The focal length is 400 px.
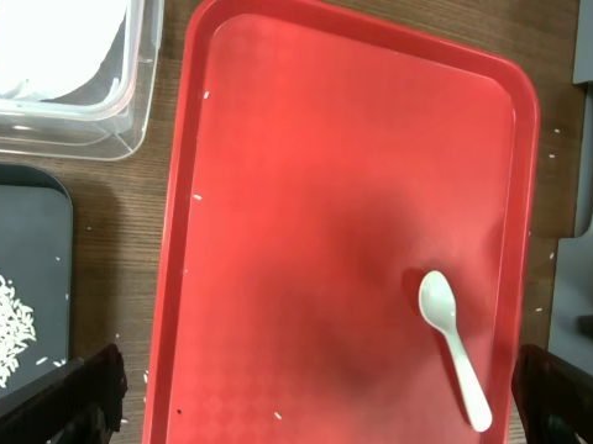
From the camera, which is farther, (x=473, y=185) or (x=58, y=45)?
(x=473, y=185)

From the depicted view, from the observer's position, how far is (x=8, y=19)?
9.31 inches

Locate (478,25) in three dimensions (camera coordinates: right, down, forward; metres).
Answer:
(0.161, -0.174, 0.342)

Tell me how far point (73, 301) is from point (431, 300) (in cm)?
26.0

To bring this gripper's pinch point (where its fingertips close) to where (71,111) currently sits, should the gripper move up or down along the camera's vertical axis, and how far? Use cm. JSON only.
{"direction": "up", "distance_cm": 8.0}

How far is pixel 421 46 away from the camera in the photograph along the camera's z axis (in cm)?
31.7

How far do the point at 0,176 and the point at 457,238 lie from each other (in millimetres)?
330

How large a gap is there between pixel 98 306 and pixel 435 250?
0.256 m

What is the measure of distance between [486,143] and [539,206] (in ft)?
0.277

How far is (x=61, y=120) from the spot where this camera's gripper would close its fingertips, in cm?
15.1

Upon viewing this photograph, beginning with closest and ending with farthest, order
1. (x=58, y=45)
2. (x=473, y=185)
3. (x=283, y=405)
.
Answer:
1. (x=58, y=45)
2. (x=283, y=405)
3. (x=473, y=185)

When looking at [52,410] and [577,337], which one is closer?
[52,410]

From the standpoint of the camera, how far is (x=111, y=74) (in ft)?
0.855

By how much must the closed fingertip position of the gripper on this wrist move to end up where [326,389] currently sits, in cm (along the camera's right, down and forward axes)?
(1.9, 9.5, 21.3)

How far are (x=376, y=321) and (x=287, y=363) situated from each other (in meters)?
0.078

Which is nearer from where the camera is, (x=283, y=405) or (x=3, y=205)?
(x=3, y=205)

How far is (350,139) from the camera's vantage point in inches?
12.21

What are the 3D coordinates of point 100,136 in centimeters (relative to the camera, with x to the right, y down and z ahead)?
(-12.3, -5.4, 25.9)

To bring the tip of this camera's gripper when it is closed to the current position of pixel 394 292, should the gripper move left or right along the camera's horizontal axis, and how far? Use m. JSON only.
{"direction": "right", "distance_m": 0.075}

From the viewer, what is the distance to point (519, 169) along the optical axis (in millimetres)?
347

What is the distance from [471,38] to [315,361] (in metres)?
0.303

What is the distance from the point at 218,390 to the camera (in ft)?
0.942

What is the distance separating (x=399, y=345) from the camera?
32.4cm

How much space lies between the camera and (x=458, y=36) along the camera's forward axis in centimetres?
33.6

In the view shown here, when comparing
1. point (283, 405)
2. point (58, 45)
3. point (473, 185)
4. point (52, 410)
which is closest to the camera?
point (52, 410)

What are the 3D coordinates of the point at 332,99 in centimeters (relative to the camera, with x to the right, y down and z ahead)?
(2.8, -9.4, 30.6)

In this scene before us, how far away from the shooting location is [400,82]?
321mm
